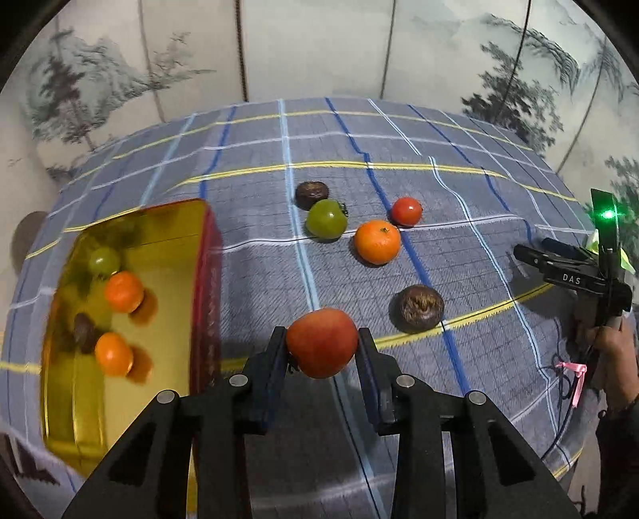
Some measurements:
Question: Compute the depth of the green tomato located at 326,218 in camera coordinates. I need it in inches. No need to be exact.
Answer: Approximately 8 in.

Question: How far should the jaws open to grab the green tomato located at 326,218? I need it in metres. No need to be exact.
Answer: Approximately 0.04 m.

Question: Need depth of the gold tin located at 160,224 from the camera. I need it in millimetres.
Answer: Approximately 203 mm.

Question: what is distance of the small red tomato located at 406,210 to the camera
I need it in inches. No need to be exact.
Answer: Approximately 9 in.

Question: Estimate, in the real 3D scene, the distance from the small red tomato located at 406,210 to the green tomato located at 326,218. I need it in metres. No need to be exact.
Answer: Approximately 0.08 m.

